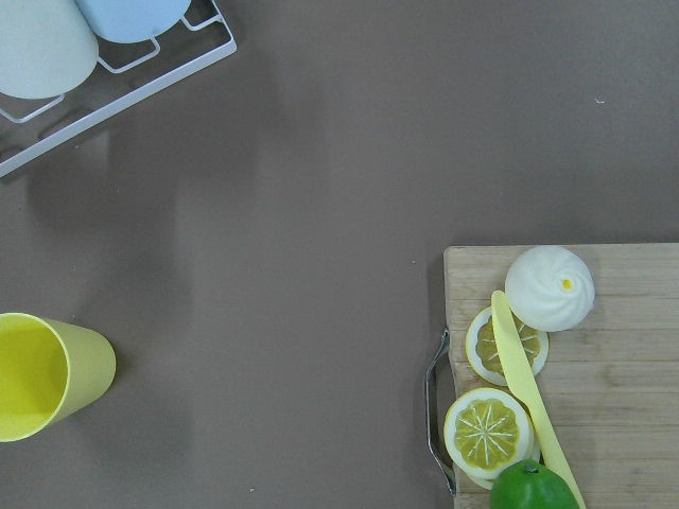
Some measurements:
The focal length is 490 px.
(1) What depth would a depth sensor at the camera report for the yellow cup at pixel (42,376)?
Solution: 36.2 cm.
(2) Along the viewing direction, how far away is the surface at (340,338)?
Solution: 37.4 cm.
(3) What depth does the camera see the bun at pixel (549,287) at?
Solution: 32.3 cm.
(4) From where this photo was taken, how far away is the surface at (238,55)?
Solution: 41.0 cm.
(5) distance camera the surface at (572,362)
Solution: 35.2 cm.
